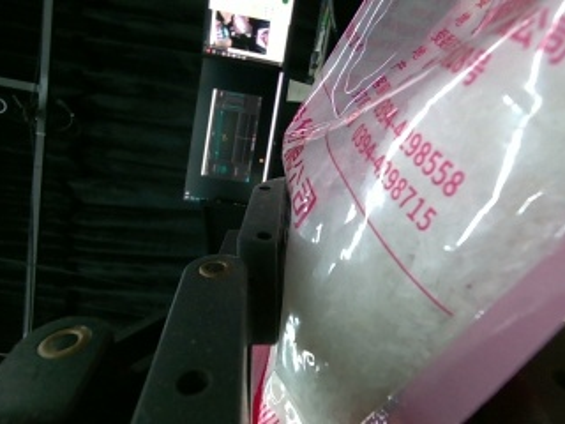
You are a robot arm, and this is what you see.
what depth is point (50, 253) at
In centimeters, please. No need to be exact.
Answer: approximately 192 cm
does point (362, 400) exceed 20 cm in distance from the camera
Answer: no
Find the distance between point (159, 280) and the camera. In centimeters, please. No need to be exact.
Answer: approximately 193 cm
How far off is point (165, 45) from whoever took this picture in centimeters? No need to be exact.
Answer: approximately 171 cm
how far is it point (138, 228) to point (156, 297)
In centimeters, please. No need to be exact.
Answer: approximately 36 cm
Looking at this photo, what's the depth of point (138, 228) in centimeters? No need to be exact.
Answer: approximately 188 cm
So how far away from us is point (156, 297) in this picture in centimeters? No need to be exact.
Answer: approximately 194 cm
Give me the depth of point (50, 278). In centimeters, please. No need to be exact.
Answer: approximately 195 cm
